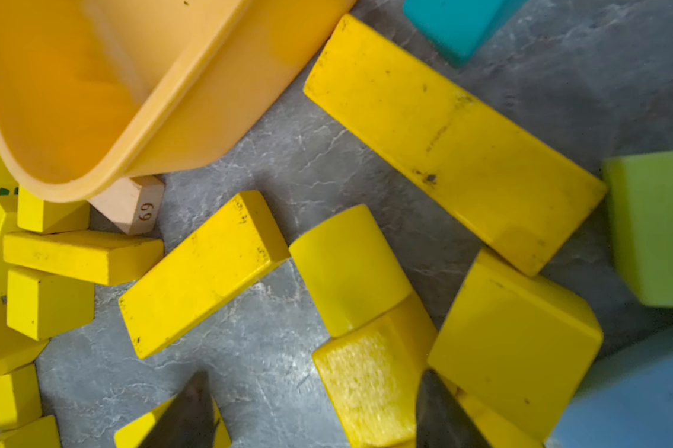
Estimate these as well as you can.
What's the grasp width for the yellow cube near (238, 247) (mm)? I'd estimate 31 millimeters.
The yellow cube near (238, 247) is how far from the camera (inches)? I'd estimate 6.1 inches.
